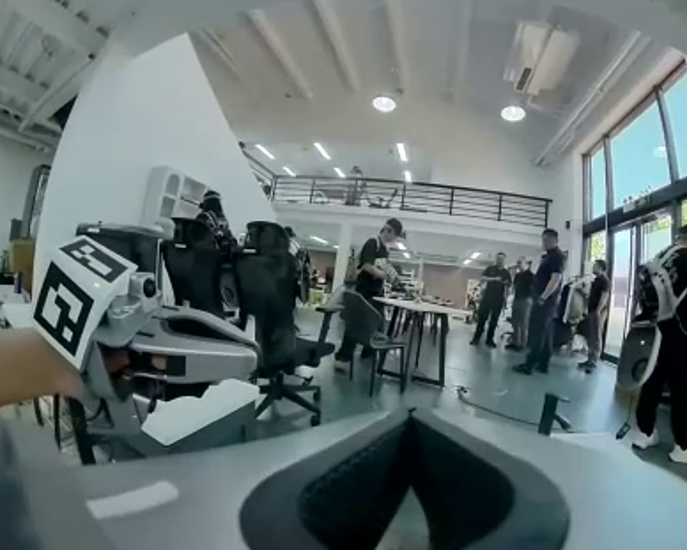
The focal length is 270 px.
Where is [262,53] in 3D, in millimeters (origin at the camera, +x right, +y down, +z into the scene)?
(-2187, -5172, 5443)

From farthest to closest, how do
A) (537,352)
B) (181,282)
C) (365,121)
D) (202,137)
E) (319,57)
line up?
(365,121)
(319,57)
(202,137)
(537,352)
(181,282)

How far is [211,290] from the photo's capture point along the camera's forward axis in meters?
1.624

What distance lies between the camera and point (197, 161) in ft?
10.829

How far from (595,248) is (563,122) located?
2.807 metres

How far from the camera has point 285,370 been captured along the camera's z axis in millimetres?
1452

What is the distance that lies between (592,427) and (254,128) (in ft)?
30.967

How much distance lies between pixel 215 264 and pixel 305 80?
22.555 feet

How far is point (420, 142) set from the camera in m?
6.155

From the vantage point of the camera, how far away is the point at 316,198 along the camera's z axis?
7.190m

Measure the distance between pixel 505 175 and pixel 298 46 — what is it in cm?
584.4

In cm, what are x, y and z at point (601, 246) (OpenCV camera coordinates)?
(470.5, -56.8, 348.0)

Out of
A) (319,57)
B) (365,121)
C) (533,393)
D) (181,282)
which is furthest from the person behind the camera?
(365,121)

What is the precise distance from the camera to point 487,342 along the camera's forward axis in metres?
4.194

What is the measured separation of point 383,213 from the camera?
616.5 centimetres

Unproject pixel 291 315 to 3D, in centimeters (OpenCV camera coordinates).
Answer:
(-27.6, 21.1, 142.2)

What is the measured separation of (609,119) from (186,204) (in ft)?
21.872

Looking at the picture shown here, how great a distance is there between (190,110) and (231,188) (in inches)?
49.71

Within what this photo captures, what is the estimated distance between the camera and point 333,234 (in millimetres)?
6937

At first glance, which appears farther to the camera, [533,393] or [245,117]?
[245,117]

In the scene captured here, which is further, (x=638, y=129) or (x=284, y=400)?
(x=638, y=129)

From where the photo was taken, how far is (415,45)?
4.382 meters

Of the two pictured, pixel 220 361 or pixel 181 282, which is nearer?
pixel 220 361
